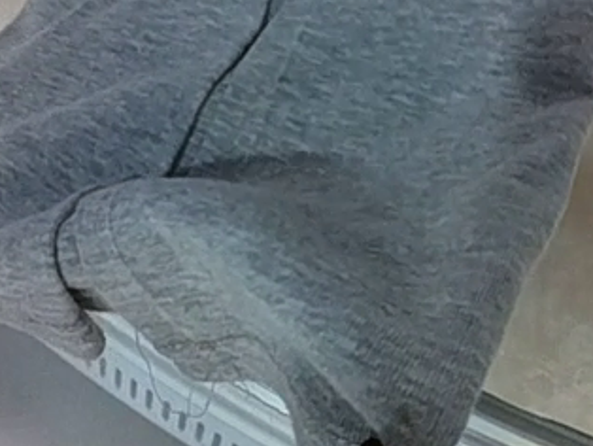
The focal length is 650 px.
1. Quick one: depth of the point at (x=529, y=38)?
7.0 inches
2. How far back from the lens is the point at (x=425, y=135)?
7.4 inches
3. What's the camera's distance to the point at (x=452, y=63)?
7.4 inches
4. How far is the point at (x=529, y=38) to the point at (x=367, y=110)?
2.2 inches
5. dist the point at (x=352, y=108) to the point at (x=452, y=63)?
1.4 inches
